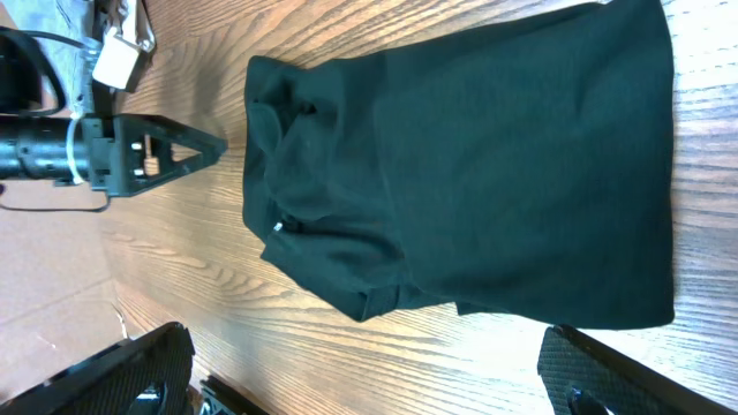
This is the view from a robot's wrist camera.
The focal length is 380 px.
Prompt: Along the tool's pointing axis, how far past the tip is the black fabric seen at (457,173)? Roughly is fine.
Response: 131 millimeters.

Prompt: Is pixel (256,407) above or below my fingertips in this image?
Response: Below.

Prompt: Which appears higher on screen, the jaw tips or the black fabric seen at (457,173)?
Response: The black fabric seen at (457,173).

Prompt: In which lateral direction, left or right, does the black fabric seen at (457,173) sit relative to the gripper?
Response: Right.

